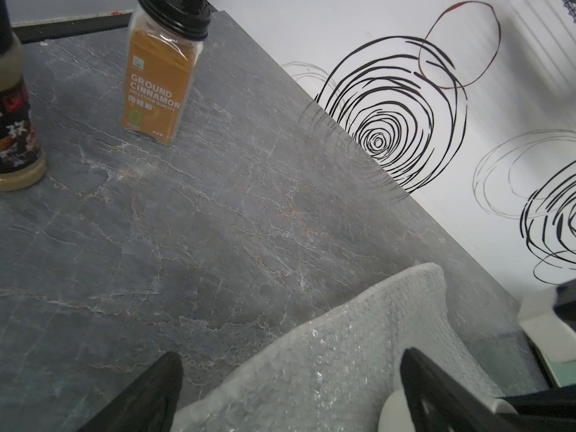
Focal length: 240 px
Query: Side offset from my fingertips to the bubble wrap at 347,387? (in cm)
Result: right 5.1
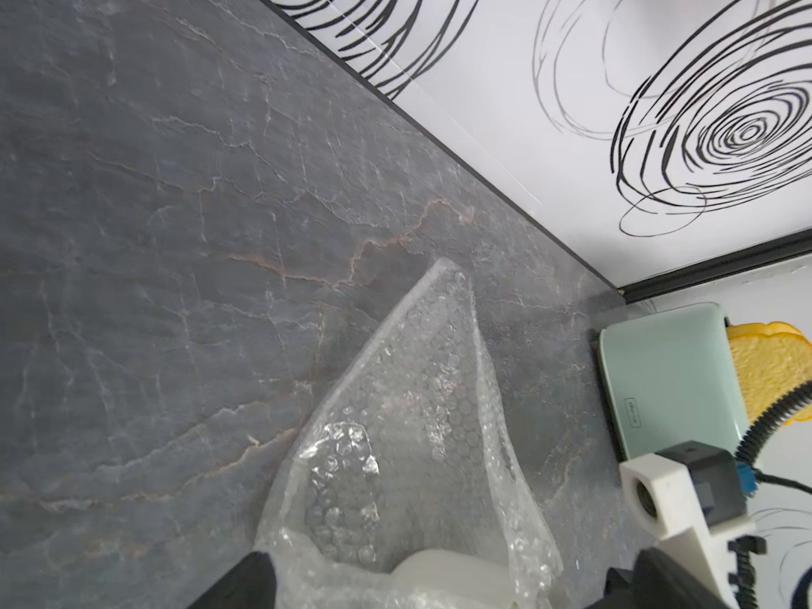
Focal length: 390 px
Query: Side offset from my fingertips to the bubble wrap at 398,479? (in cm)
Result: left 3.5
